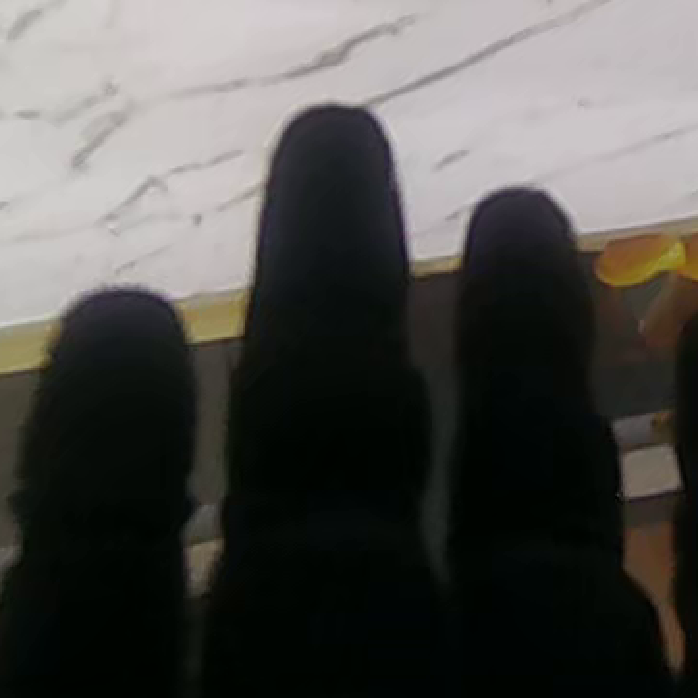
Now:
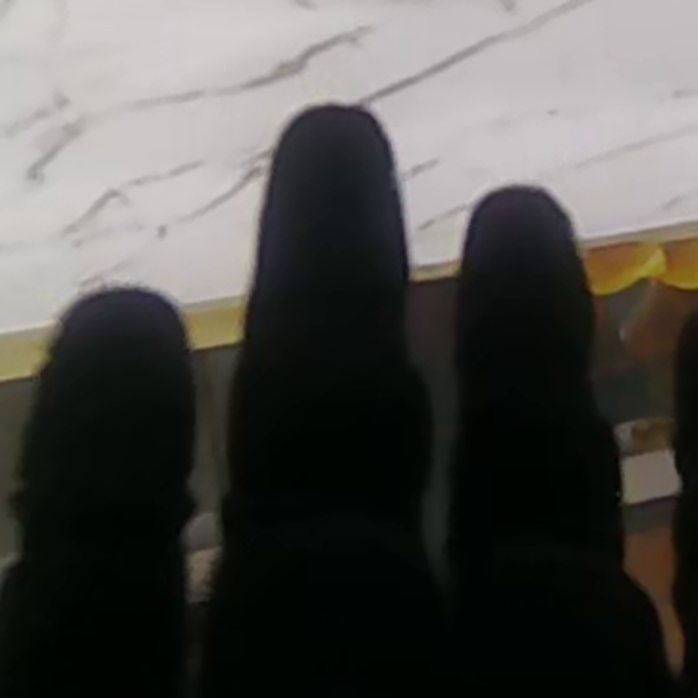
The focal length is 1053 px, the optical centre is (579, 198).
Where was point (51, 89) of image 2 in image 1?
[101, 78]
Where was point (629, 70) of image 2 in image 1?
[662, 61]
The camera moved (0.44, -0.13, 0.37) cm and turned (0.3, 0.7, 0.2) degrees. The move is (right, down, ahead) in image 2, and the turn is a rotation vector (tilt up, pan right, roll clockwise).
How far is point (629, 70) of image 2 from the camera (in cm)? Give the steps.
Same point in image 1: (662, 61)
Lens distortion: small
Without the rotation = (662, 61) rotated by (-0.3, -0.7, -0.2) degrees = (649, 66)
Disparity in x = 649 - 629 = 20 px
Pixels from centre = 649 - 579 = 70 px
Depth = (focal length * move right - pixels from centre * move ahead) / disparity = (1053 * 0.44 - 70 * 0.37) / 20 = (463.32 - 25.9) / 20 = 437.42 / 20 = 21.9 cm
